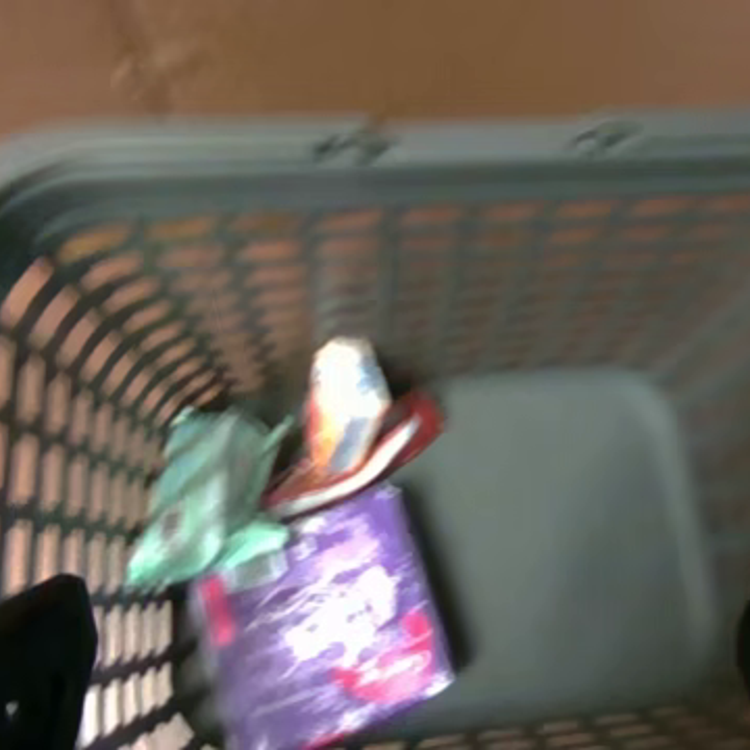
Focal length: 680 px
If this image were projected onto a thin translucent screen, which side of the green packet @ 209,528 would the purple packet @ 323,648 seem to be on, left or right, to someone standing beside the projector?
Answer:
Right
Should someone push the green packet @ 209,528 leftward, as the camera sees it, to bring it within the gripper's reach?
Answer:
No
